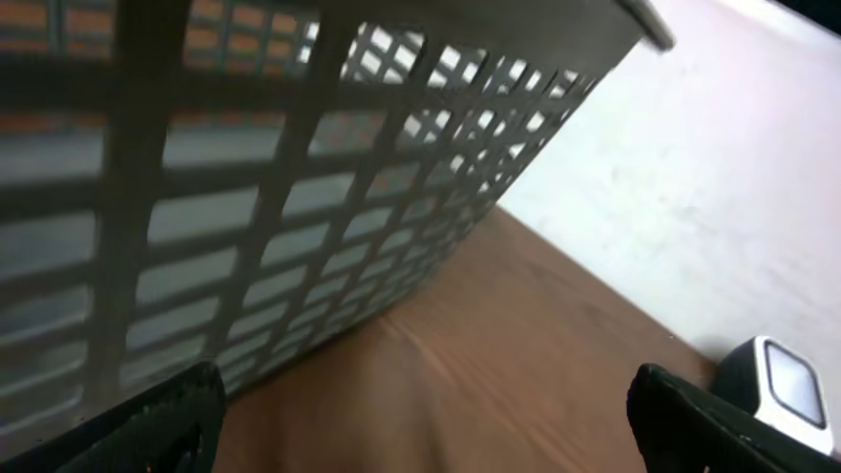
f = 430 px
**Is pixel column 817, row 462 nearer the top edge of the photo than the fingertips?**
No

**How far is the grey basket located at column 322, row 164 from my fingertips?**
Approximately 6.6 centimeters

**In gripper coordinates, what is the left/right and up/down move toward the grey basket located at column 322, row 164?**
Left: 2.8 centimeters, up: 3.7 centimeters

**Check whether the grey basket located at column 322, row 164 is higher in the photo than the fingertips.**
Yes

